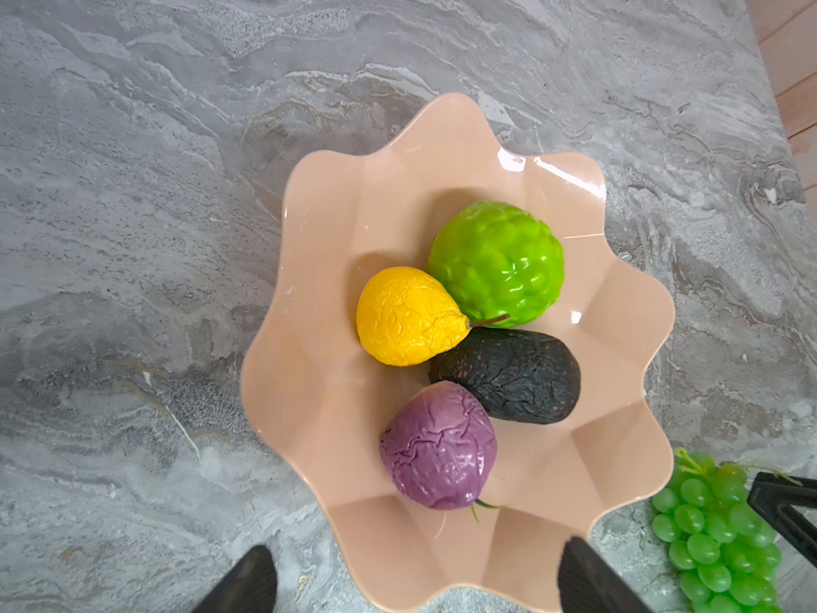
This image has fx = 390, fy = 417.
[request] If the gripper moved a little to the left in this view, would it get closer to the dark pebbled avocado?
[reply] No
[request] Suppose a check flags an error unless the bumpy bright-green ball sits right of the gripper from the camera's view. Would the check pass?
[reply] Yes
